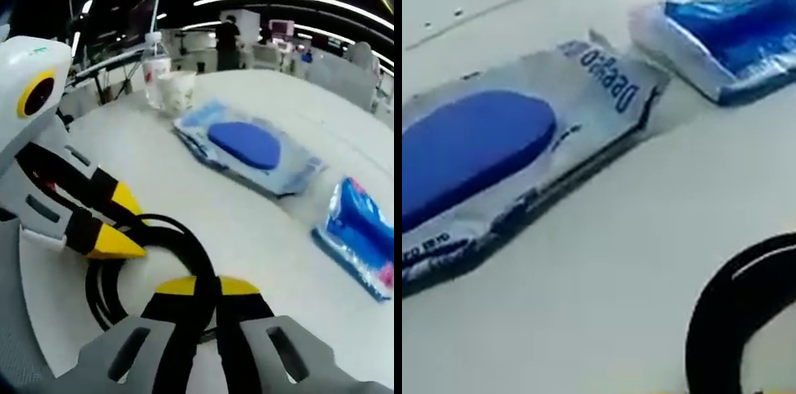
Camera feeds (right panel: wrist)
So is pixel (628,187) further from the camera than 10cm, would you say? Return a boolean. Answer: true
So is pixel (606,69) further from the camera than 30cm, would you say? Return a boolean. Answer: false
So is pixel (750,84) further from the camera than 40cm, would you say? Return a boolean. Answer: false
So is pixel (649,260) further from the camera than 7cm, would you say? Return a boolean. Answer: true
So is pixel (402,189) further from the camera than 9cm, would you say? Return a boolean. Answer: true
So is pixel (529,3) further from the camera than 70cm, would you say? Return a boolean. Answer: false
